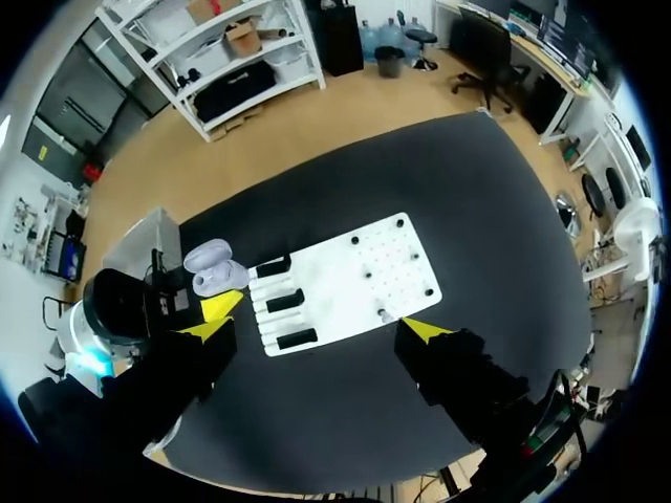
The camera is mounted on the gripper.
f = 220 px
how far away is pixel <300, 117> from the camera in this shot Answer: Around 59.7 inches.
Depth to the case at <215, 267>, please. Answer: I'd say 7.0 inches.
Does pixel <284, 134> appear closer to the camera than pixel <496, 141> in this picture? (Y/N) Answer: N.
Find the depth of the white board at <362, 267>. Answer: Maybe 13.6 inches.
Pixel <454, 262> vs pixel <199, 165>: is the first one farther from the camera? (Y/N) Answer: N.
Give me the range from the camera to pixel <486, 284>. Answer: Maybe 11.6 inches.
